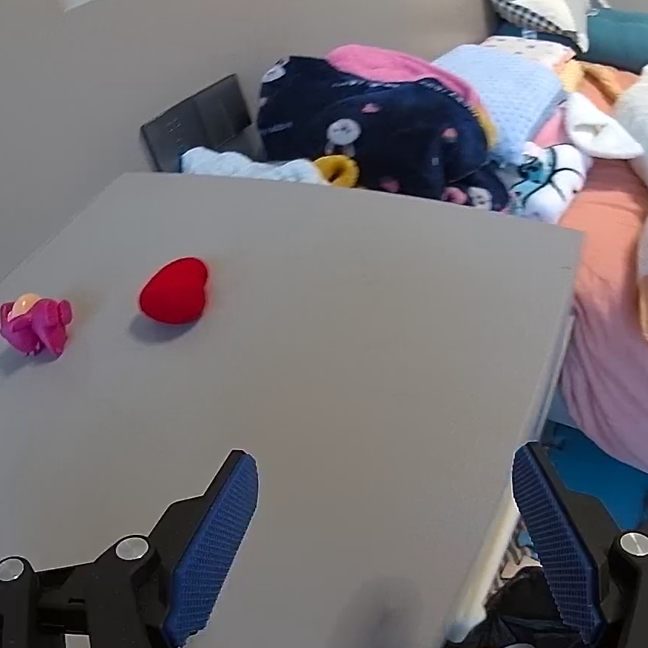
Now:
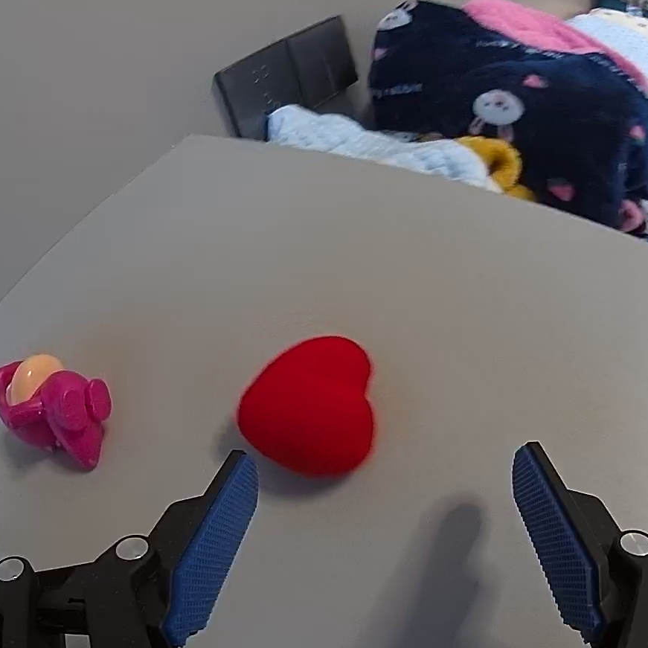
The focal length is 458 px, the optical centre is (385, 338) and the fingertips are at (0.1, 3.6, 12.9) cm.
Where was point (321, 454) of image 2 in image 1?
[176, 310]
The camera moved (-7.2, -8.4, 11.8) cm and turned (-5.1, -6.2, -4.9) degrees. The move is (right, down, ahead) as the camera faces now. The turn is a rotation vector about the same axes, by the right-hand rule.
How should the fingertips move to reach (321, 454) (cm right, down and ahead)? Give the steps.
Match in image 1: (176, 310)
Lens distortion: noticeable, but triangulation still works here
With the camera's turn undone = (176, 310) rotated by (5.1, 6.2, 4.9) degrees = (236, 256)
Parallax in y = 256 - 454 = -198 px
Pixels from centre = 256 - 338 = -82 px
Depth = (focal length * move down - pixels from centre * move ahead) / parallax = (458 * (-8.4) - (-82) * 11.8) / (-198) = (-3847.2 - (-967.6)) / (-198) = -2879.6 / (-198) = 14.5 cm
Right of the camera = (x - centre x) * depth / focal length = (321 - 385) * 14.5 / 458 = -2.0 cm
Down from the camera = (y - centre y) * depth / focal length = (454 - 338) * 14.5 / 458 = 3.7 cm
From the fingertips = (right, down, depth) - fingertips = (-2.0, 3.7, 14.5) - (0.1, 3.6, 12.9) = (-2.1, 0.1, 1.6) cm
If I closed now, would that point be between the fingertips? maybe
